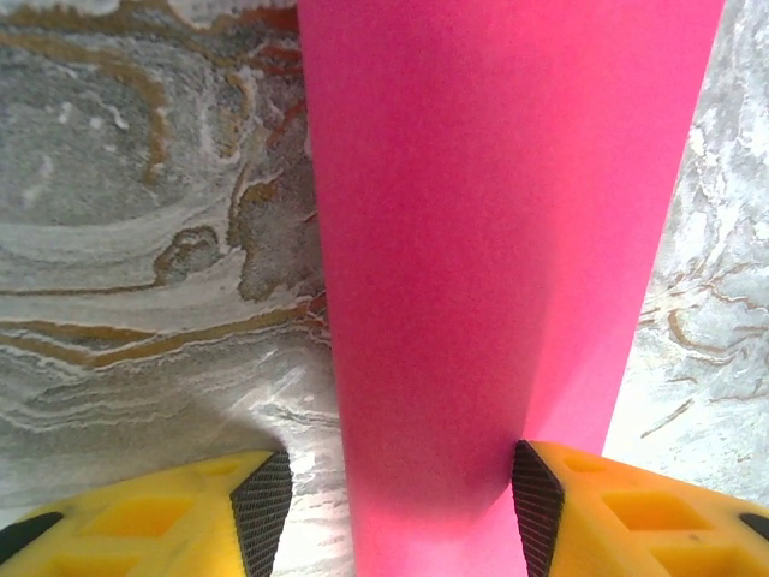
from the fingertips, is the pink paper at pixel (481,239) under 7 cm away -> yes
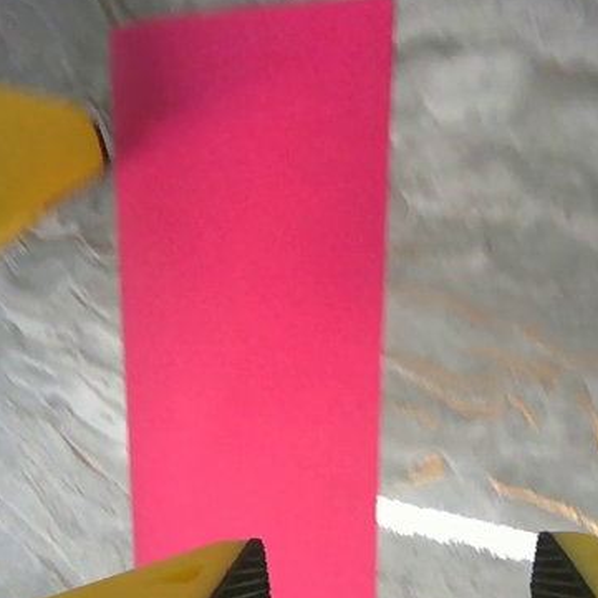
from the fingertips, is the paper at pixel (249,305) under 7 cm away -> no
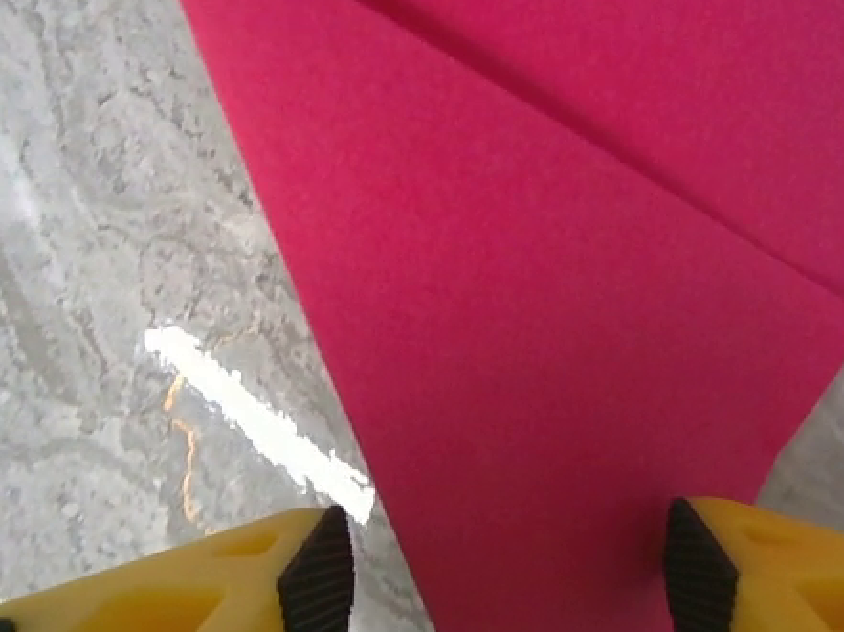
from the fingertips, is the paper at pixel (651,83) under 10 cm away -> yes
